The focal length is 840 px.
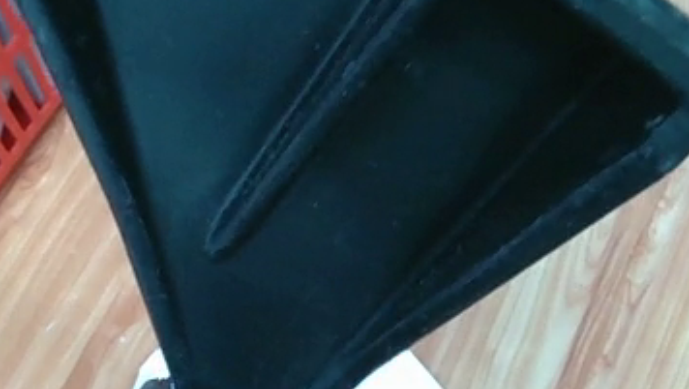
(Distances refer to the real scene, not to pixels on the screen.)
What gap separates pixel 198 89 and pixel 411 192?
2.4cm

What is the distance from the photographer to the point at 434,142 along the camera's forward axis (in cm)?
8.1

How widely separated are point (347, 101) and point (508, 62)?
0.014 metres

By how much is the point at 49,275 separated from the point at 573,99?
0.381 m

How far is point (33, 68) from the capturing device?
426 millimetres

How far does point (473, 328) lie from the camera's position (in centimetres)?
36.9

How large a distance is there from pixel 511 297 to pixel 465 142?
0.305 meters

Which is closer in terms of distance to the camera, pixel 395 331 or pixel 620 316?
pixel 395 331

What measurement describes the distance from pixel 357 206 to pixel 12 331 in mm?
361

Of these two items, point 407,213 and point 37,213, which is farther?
point 37,213

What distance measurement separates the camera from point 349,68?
0.078 metres

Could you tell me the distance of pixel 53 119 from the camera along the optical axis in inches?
18.24

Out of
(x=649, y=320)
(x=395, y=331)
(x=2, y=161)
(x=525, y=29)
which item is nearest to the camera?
(x=525, y=29)

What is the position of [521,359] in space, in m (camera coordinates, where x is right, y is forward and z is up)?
(0.074, 0.360, -0.070)

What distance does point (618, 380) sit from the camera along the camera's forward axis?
13.80 inches

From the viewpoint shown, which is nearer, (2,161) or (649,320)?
(649,320)

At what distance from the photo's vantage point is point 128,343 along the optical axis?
388 mm

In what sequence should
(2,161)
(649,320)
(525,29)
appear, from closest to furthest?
(525,29) < (649,320) < (2,161)

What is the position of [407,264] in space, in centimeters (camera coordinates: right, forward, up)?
(0.6, 8.9, -0.7)

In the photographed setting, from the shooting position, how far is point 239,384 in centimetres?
10.5

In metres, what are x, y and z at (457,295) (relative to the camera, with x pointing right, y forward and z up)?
(0.012, 0.089, -0.011)

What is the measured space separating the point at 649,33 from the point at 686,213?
341 millimetres

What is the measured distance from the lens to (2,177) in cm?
43.2
